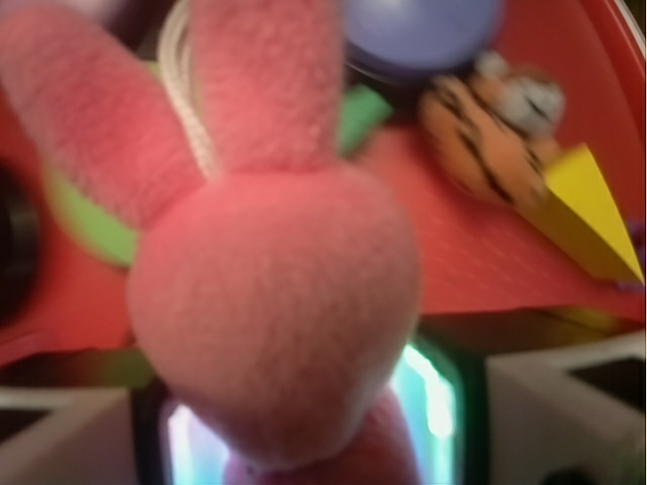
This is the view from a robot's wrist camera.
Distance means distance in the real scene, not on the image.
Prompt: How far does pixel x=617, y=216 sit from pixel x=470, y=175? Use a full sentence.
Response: The distance separating pixel x=470, y=175 and pixel x=617, y=216 is roughly 60 millimetres.

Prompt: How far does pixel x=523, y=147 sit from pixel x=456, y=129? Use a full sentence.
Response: The distance separating pixel x=456, y=129 and pixel x=523, y=147 is roughly 23 millimetres.

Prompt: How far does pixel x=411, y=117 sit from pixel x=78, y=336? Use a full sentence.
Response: The distance separating pixel x=78, y=336 and pixel x=411, y=117 is roughly 174 millimetres.

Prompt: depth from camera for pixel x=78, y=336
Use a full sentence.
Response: The camera sees pixel x=78, y=336 at a depth of 144 millimetres.

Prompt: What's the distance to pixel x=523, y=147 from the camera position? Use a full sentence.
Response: Pixel x=523, y=147 is at a depth of 110 millimetres.

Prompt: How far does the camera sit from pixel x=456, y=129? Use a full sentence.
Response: The distance between the lens and pixel x=456, y=129 is 114 millimetres.

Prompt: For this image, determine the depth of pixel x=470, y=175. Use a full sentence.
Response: Pixel x=470, y=175 has a depth from the camera of 115 millimetres.

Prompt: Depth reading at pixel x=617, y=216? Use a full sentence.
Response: Pixel x=617, y=216 appears at a camera distance of 114 millimetres.

